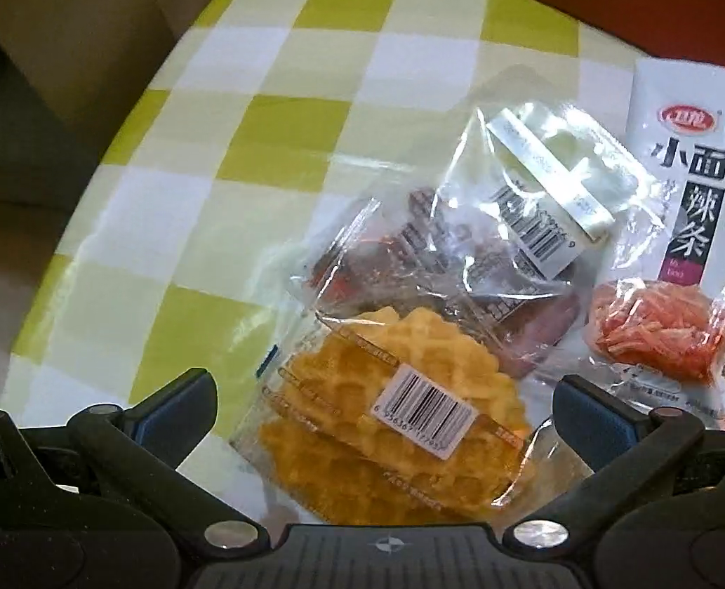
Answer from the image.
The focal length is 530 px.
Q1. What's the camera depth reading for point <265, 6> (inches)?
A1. 11.3 inches

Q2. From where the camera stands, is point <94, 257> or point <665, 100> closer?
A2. Point <665, 100>

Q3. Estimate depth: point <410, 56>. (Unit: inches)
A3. 9.9 inches

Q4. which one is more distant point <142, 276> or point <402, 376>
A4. Point <142, 276>

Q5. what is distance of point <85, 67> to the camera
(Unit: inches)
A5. 9.7 inches

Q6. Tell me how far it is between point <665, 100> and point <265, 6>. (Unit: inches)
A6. 9.5 inches

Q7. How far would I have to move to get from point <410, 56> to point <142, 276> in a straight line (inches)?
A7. 6.7 inches

